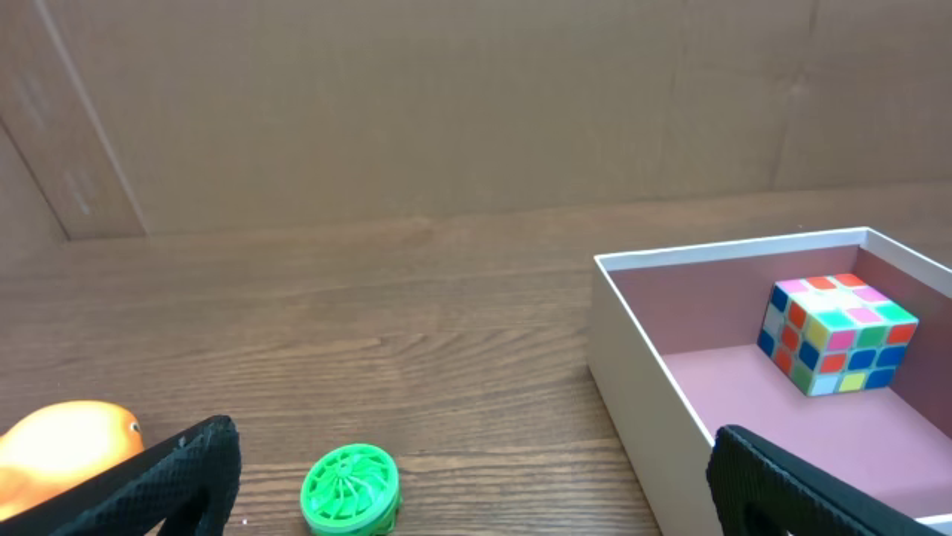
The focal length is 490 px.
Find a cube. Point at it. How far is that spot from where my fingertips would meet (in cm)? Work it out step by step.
Where the fingertips would meet: pixel (472, 441), depth ≈ 9.5 cm
Cube: pixel (838, 329), depth ≈ 28.5 cm
Ahead = object depth - fingertip depth = 28.5 - 9.5 = 19.0 cm
Right of the fingertips ≈ 21.6 cm
Down from the fingertips ≈ 0.2 cm
Distance = √(ahead² + right² + down²) = √(19.0² + 21.6² + 0.2²) = 28.8 cm
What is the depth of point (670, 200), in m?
0.603
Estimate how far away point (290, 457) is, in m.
0.297
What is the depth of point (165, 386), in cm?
36.0
